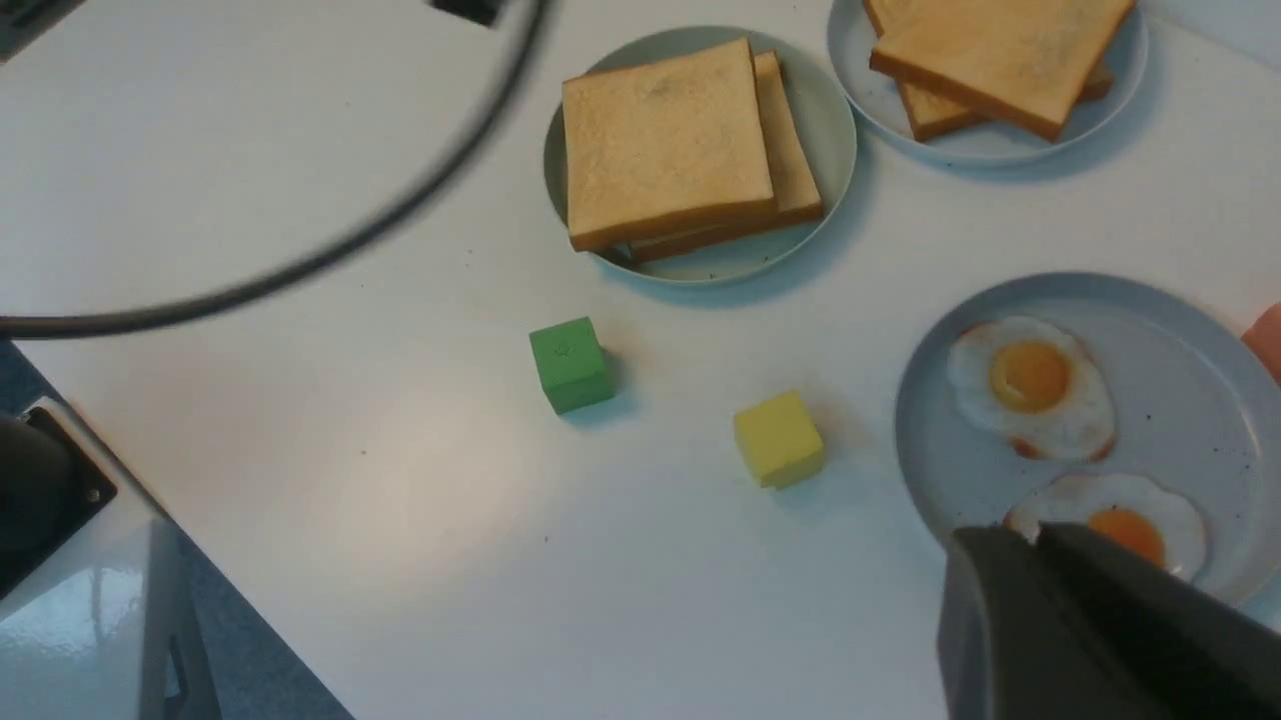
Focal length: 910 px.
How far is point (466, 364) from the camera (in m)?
0.518
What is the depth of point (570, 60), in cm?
60.6
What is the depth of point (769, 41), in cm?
57.0
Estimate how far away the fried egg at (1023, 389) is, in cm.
44.6
